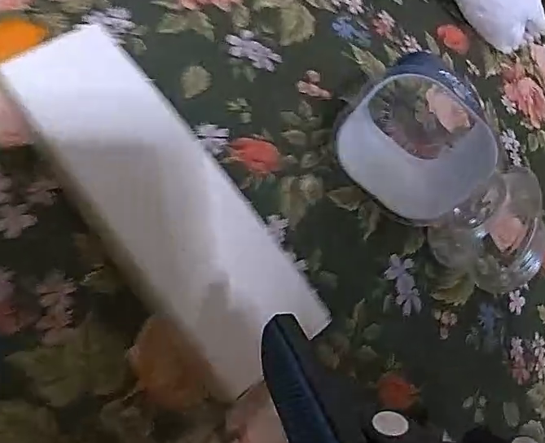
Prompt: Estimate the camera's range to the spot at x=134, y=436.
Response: 6.3 inches

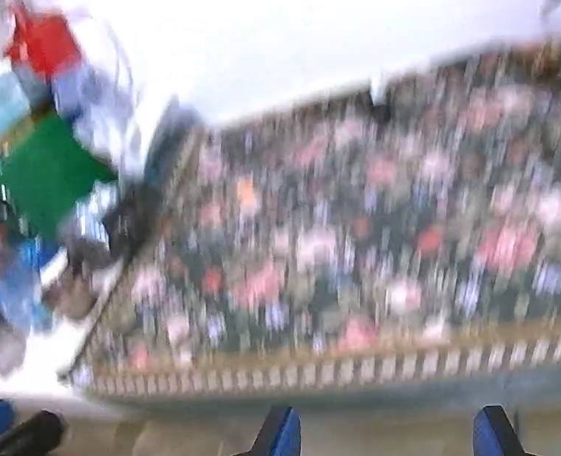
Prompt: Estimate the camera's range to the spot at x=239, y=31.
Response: 29.1 inches

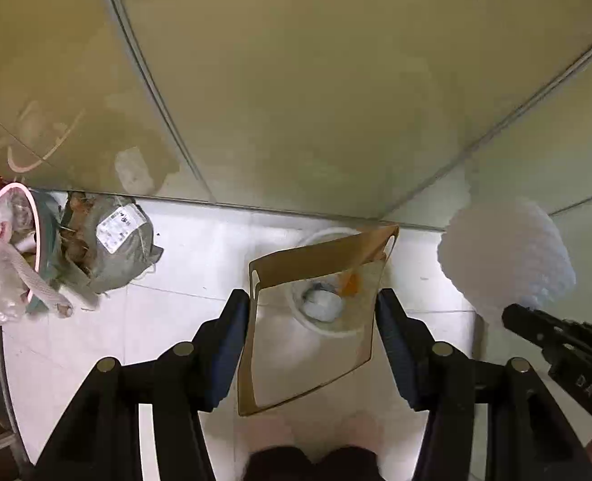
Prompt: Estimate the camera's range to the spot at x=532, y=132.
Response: 7.9 inches

